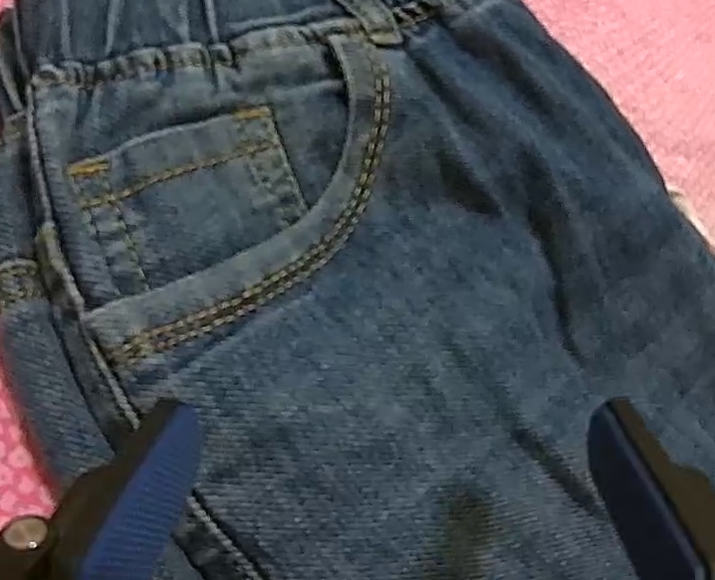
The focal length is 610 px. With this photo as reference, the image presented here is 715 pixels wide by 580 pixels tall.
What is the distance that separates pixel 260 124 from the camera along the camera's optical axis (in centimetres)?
15.0

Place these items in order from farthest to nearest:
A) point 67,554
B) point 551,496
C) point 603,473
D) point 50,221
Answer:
point 551,496 > point 50,221 > point 603,473 > point 67,554

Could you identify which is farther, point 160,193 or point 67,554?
point 160,193

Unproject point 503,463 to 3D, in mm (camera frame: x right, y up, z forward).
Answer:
(36, -43, 144)

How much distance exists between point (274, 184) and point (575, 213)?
8.7 cm

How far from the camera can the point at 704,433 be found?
0.174m

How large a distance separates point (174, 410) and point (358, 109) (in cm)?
9.5

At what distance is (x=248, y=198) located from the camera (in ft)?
0.468

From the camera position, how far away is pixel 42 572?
6.6cm

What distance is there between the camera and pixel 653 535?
79 millimetres

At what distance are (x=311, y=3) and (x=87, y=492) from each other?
0.463 ft

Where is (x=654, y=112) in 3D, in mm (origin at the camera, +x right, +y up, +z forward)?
(162, 96, 294)

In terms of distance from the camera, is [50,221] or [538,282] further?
[538,282]

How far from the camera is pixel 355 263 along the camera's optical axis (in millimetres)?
149

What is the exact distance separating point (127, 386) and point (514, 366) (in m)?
0.095

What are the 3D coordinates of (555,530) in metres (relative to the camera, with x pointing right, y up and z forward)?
(0.050, -0.063, 0.142)

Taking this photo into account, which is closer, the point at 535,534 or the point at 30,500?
the point at 30,500

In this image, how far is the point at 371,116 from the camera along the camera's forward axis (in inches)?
6.26

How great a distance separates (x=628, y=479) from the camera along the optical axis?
90 mm

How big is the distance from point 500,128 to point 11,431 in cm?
15.3

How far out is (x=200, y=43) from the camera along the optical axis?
14.6 centimetres

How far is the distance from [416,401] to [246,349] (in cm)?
4.2

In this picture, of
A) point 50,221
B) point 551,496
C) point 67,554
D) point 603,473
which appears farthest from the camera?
point 551,496
